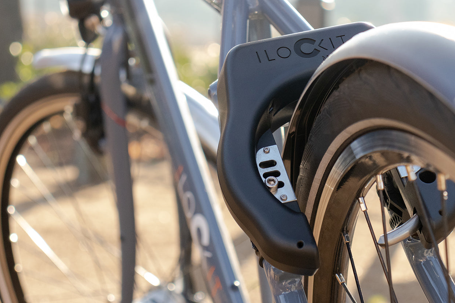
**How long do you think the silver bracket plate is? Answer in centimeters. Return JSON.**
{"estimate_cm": 5}

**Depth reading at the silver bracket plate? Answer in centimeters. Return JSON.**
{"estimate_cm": 61}

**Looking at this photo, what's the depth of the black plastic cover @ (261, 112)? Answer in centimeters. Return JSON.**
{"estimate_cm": 61}

